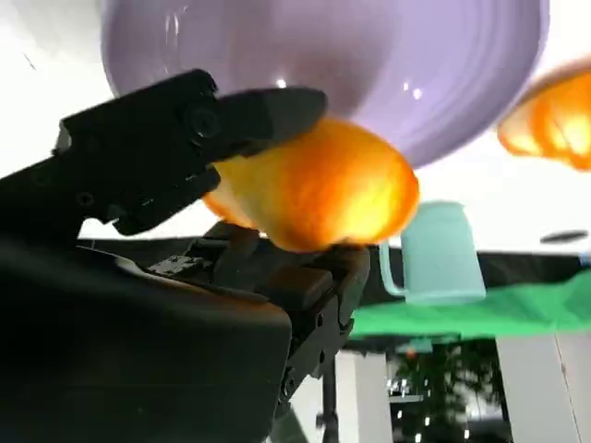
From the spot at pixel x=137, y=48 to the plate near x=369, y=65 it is 0.112m.
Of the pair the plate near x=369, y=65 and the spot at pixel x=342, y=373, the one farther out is the spot at pixel x=342, y=373.
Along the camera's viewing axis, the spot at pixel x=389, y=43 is 0.173m out.
